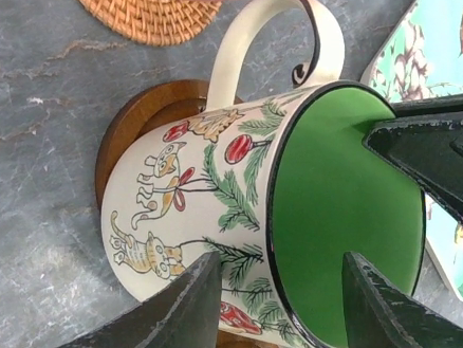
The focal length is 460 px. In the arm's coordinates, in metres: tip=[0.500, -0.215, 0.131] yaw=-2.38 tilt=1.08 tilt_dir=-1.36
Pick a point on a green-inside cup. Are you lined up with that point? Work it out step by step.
Green-inside cup: pixel (344, 201)
Going straight down, the gripper lands at: (281, 260)
Gap right in the picture: about 0.041 m
Gap up in the picture: about 0.019 m
Picture right, in the arm's axes = (cos(yaw), sin(yaw)) = (cos(-2.38), sin(-2.38)) = (-0.724, -0.690)
Picture up, in the arm's axes = (-sin(yaw), cos(yaw)) = (0.690, -0.724)
Move = gap right * picture right + gap up * picture up = 0.041 * (-0.724, -0.690) + 0.019 * (0.690, -0.724) = (-0.017, -0.042) m
Goal = tip + move = (0.500, -0.215) + (-0.017, -0.042) = (0.483, -0.257) m
Length of the move = sqrt((-0.017)^2 + (-0.042)^2) = 0.045 m
Lined up (within 0.02 m)? 0.045 >= 0.02, so no
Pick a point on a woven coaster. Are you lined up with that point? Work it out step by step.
Woven coaster: pixel (156, 19)
Going straight down, the gripper lands at: (281, 260)
Gap right in the picture: about 0.015 m (measured parallel to the ground, though from here the point appears left of the landing spot)
Gap up in the picture: about 0.110 m
Picture right, in the arm's axes = (cos(yaw), sin(yaw)) = (cos(-2.38), sin(-2.38)) = (-0.724, -0.690)
Picture up, in the arm's axes = (-sin(yaw), cos(yaw)) = (0.690, -0.724)
Move = gap right * picture right + gap up * picture up = 0.015 * (-0.724, -0.690) + 0.110 * (0.690, -0.724) = (0.065, -0.090) m
Goal = tip + move = (0.500, -0.215) + (0.065, -0.090) = (0.565, -0.305) m
Length of the move = sqrt(0.065^2 + (-0.090)^2) = 0.111 m
Lined up (within 0.02 m)? 0.111 >= 0.02, so no
